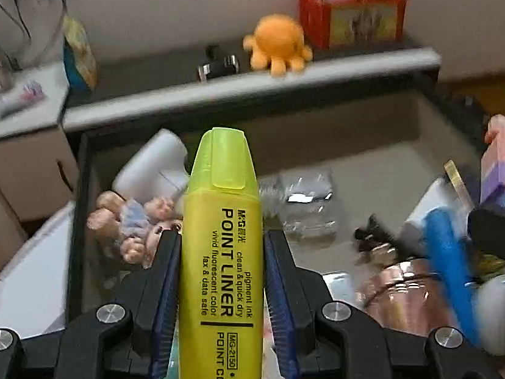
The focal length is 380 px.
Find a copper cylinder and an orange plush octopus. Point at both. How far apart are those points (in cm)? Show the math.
Copper cylinder: pixel (402, 297), depth: about 15.8 cm
Orange plush octopus: pixel (276, 44), depth: about 100.8 cm
Offset across the image: about 35.9 cm
Depth offset = 100.8 - 15.8 = 85.0 cm
Distance = sqrt(offset across the image^2 + depth offset^2) = sqrt(35.9^2 + 85.0^2) = 92.3 cm
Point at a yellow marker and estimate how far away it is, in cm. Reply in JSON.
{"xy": [222, 272], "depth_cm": 10.4}
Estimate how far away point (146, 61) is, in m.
1.21
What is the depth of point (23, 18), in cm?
108.6
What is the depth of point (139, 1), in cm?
115.3
